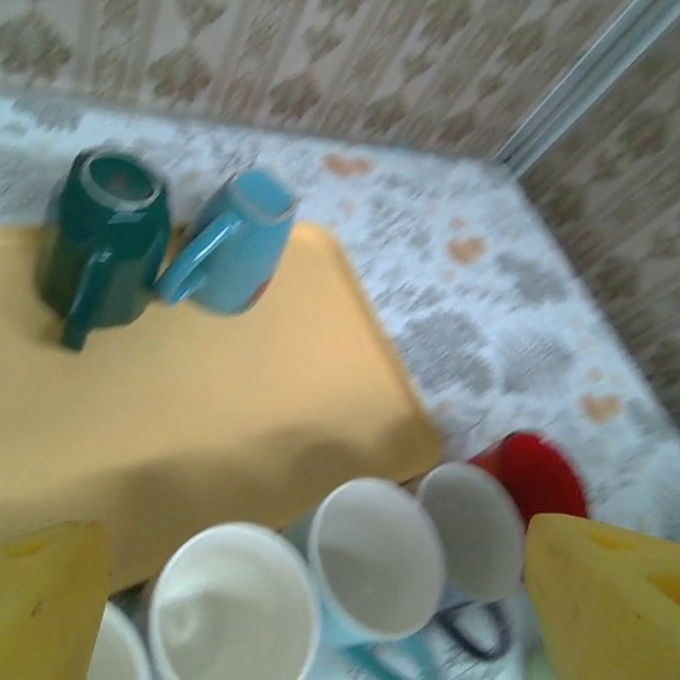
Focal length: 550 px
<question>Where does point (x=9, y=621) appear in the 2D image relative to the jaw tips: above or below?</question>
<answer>Below</answer>
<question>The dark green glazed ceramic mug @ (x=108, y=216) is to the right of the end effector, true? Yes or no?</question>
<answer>No</answer>
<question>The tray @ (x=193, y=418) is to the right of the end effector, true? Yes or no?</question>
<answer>No</answer>
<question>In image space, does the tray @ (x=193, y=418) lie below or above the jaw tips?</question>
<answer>Above</answer>
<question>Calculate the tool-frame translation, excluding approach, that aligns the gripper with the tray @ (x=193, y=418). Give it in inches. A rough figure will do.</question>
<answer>Left by 3 in; down by 6 in</answer>
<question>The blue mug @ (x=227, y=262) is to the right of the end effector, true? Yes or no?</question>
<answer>No</answer>
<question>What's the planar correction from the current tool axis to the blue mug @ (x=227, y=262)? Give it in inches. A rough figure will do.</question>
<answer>Left by 2 in; down by 2 in</answer>
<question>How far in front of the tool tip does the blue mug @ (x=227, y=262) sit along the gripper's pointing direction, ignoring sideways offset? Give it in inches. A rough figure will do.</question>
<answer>13 in</answer>
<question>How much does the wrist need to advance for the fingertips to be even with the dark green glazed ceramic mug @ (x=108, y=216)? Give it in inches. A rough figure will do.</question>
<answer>10 in</answer>
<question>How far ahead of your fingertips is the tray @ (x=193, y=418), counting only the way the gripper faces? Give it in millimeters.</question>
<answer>266 mm</answer>
